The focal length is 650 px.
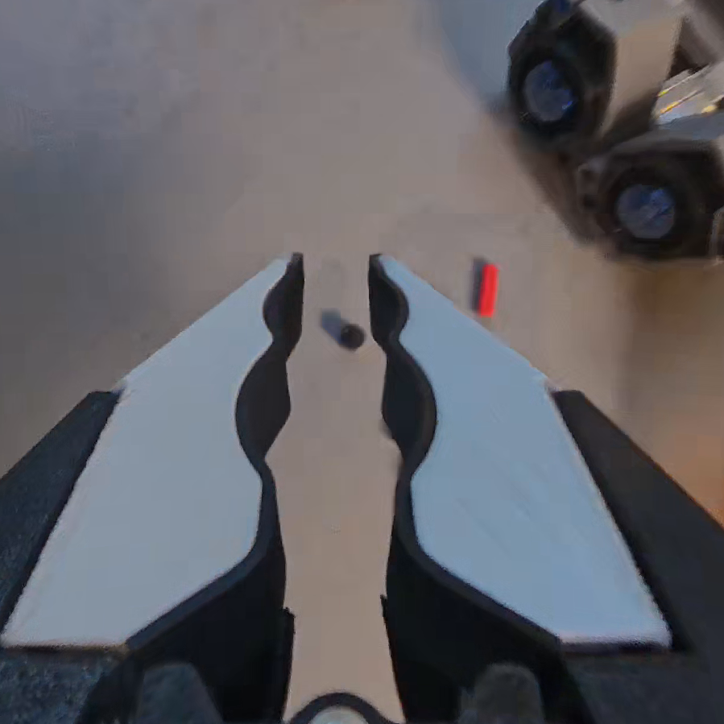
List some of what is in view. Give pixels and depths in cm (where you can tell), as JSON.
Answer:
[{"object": "tiny black pin", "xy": [342, 331], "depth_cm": 19.6}, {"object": "grey two-wheeled assembly", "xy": [651, 122]}, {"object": "red pin", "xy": [484, 287], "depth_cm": 19.6}]

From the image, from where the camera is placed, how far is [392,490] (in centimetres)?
19.1

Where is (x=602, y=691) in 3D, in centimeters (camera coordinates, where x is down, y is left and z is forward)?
(3.0, -2.2, 6.2)

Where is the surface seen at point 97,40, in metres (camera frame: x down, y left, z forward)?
(-0.103, 0.085, 0.198)

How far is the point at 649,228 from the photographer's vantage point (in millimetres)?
176

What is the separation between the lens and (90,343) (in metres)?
0.190

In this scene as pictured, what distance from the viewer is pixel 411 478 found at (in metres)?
0.082

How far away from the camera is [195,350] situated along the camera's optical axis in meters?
0.102

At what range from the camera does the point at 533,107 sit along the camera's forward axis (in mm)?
185

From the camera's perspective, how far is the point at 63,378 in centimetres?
18.9

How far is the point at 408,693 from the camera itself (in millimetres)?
187
